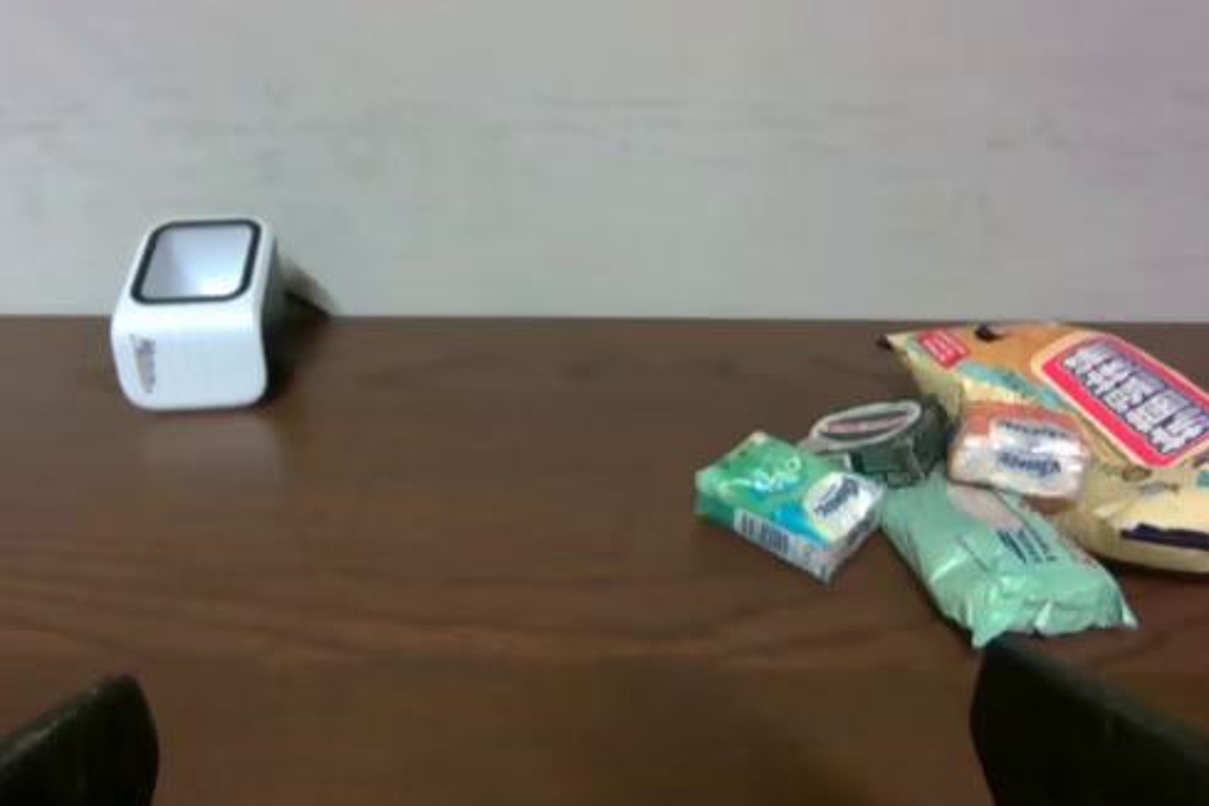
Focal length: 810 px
How much is the distance from the snack bag located at (1192, 468) to the green packet located at (794, 500)?
A) 17.4 cm B) 34.1 cm C) 66.6 cm
Answer:
A
What's the grasp width for the green packet?
A) 7.9 cm B) 5.2 cm C) 12.3 cm D) 3.3 cm
Answer:
B
how far away is the snack bag from the camera in this shot
A) 85.2 cm B) 54.8 cm C) 132.6 cm D) 35.2 cm
Answer:
D
How far does the green packet extend at its longest?
A) 7.5 cm B) 13.2 cm
Answer:
A
